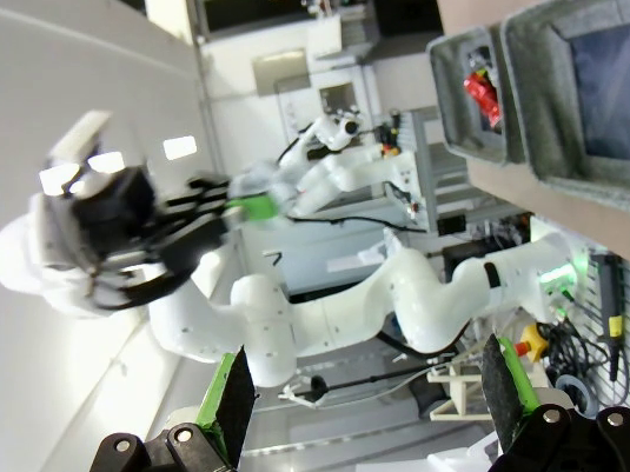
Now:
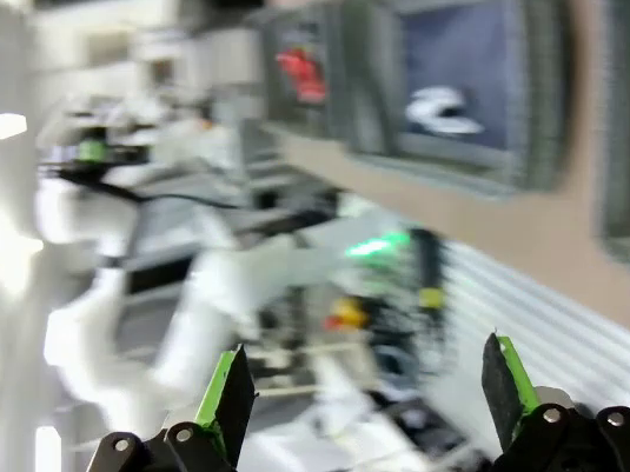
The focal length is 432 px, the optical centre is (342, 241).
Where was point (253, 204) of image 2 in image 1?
[441, 228]
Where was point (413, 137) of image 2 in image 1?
[593, 160]
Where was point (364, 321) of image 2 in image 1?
[545, 349]
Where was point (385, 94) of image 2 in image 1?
[563, 118]
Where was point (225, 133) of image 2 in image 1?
[407, 158]
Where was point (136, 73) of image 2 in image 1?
[313, 101]
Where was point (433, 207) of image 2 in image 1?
[616, 232]
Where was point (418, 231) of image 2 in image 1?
[601, 255]
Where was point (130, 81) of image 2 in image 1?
[308, 110]
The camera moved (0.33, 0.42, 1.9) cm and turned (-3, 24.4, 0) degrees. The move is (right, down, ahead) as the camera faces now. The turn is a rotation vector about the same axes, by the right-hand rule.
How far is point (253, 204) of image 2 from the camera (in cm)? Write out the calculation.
Same point in image 1: (441, 228)
Lens distortion: small
Corrected for the turn = (441, 228) rotated by (3, -24.4, 0) degrees = (254, 205)
Disparity in x = 254 - 253 = 1 px, too small to triangulate
Estimated depth ≈ 220.4 cm
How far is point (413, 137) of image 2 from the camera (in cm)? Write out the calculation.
Same point in image 1: (593, 160)
Lens distortion: too large to triangulate
Estimated depth ≈ 53.8 cm
